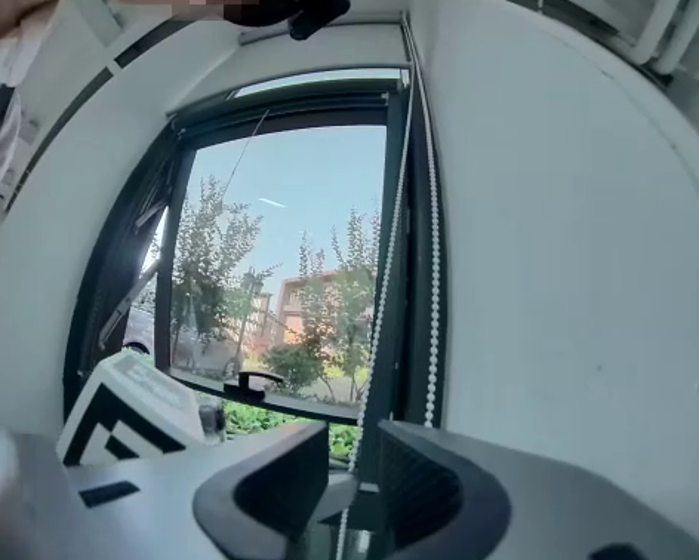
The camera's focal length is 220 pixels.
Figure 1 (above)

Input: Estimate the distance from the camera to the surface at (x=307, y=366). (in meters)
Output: 0.495m
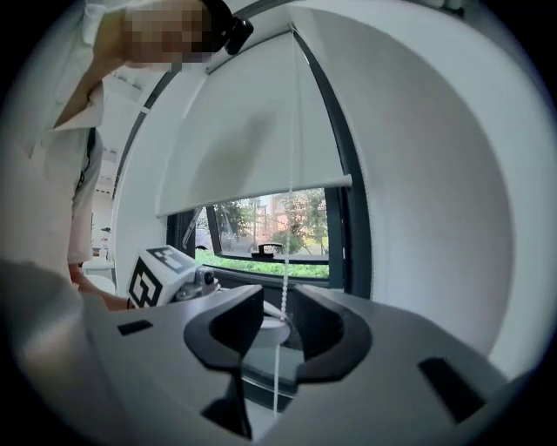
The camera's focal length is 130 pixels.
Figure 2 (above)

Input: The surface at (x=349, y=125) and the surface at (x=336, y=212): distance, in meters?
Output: 0.206m
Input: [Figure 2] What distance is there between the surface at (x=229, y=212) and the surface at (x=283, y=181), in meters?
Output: 0.521m
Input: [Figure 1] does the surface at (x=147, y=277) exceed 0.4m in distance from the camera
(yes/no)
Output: yes
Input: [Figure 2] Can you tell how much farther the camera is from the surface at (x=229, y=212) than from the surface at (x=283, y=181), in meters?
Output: 0.435m
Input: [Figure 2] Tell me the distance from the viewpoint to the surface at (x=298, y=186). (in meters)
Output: 0.254m
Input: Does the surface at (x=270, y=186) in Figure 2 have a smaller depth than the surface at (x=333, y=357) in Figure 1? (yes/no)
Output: yes
